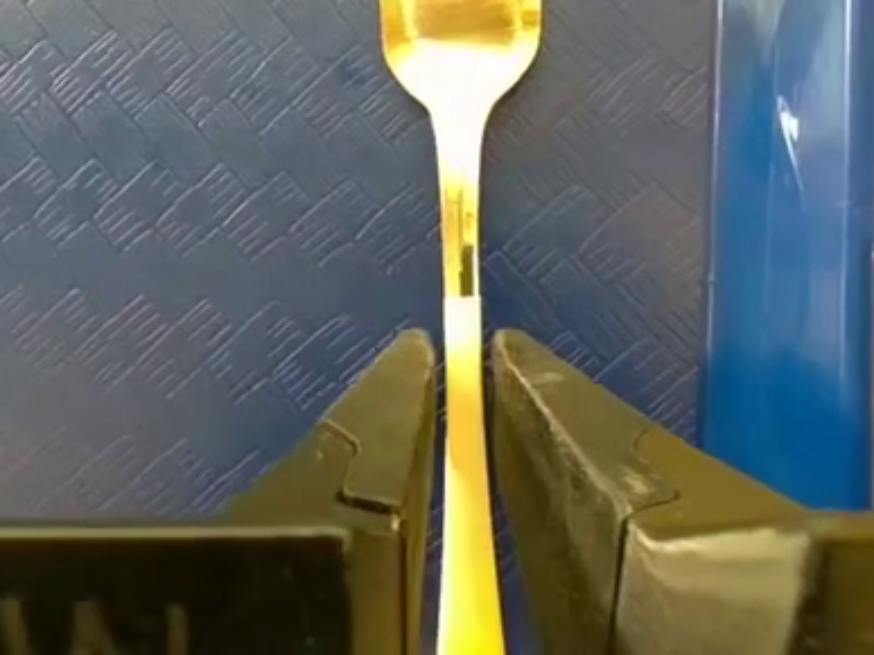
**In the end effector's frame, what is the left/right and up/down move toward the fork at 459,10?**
0.002 metres to the left and 0.050 metres up

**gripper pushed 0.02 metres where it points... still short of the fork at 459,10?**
yes

